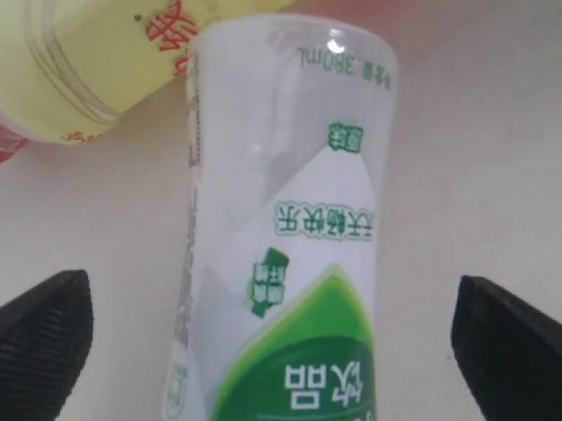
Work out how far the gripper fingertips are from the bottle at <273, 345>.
1.2 cm

